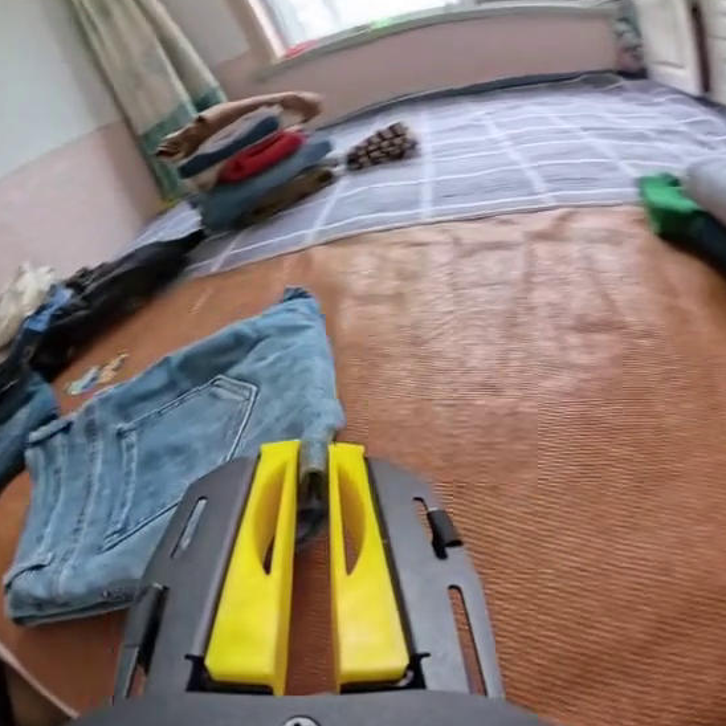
The scene depth at pixel (56, 376) is thirty-six inches.
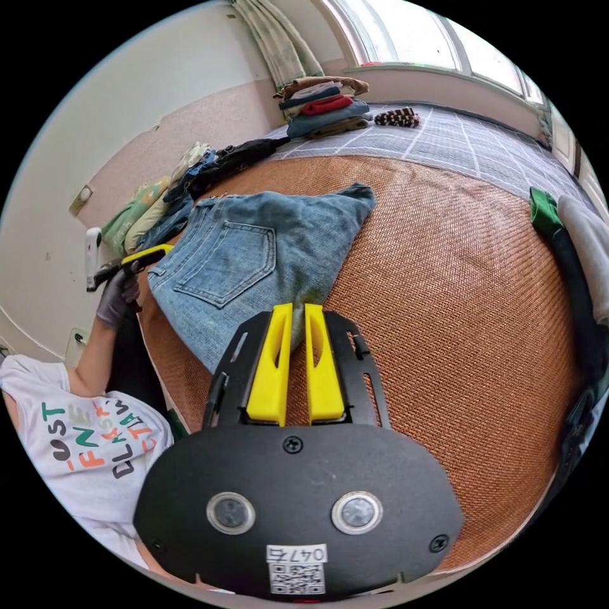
The scene depth at pixel (443, 260) is ten inches.
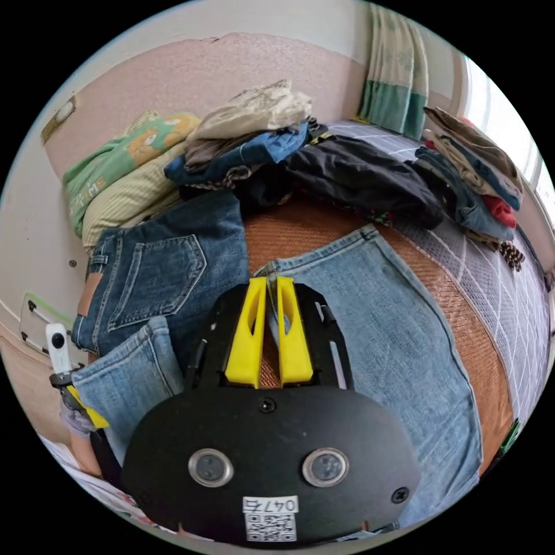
The scene depth at pixel (375, 337) is ten inches.
